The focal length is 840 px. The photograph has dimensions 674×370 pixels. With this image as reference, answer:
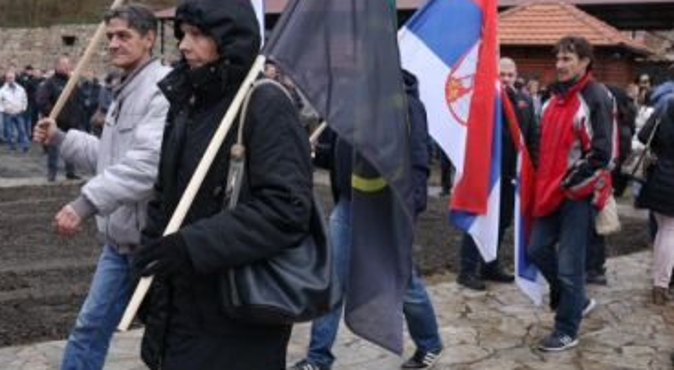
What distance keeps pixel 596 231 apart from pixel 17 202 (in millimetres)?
8104

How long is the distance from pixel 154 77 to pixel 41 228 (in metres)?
6.68

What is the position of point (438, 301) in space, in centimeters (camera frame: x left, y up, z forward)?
(-82, -95, 688)

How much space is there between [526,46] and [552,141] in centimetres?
1602

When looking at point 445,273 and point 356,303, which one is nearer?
point 356,303

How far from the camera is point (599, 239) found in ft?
24.7

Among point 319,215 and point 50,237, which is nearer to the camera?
point 319,215

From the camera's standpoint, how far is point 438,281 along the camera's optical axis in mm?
7636

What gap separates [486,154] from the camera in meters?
5.09

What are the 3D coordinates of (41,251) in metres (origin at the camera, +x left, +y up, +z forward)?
(3.03, -0.68, 8.41)

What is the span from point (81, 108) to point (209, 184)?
14546mm

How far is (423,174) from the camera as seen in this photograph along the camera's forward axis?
5129mm

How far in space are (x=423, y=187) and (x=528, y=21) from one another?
17.4 metres

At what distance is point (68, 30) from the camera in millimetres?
34967

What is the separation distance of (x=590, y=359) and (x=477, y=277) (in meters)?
1.99

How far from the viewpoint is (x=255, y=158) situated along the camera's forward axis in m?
2.62

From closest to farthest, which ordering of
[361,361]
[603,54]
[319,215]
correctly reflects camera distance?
[319,215] < [361,361] < [603,54]

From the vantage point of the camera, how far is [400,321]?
129 inches

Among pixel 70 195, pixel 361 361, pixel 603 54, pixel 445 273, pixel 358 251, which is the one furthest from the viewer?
pixel 603 54

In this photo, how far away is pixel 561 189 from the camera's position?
17.7 ft

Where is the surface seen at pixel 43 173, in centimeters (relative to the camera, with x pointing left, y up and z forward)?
(535, 22, 1496)

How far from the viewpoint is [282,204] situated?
8.39 feet

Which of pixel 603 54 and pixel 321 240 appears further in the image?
pixel 603 54
